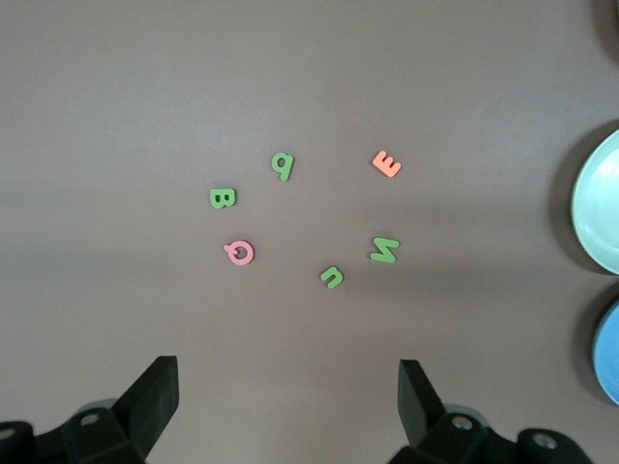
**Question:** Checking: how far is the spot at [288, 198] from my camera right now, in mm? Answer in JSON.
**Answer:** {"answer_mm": 478}

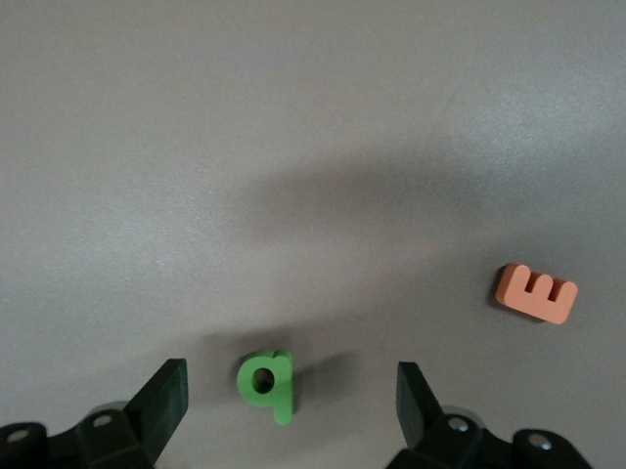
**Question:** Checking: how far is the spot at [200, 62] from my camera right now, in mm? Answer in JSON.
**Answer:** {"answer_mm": 166}

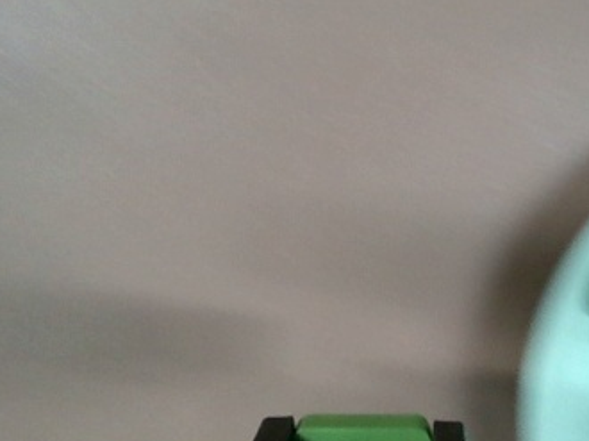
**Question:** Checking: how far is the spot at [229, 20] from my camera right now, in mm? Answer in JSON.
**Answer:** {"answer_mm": 228}

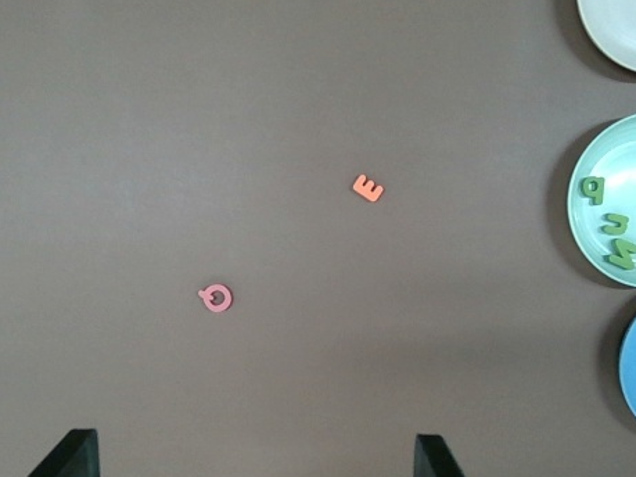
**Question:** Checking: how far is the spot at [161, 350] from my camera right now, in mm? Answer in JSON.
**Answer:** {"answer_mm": 630}

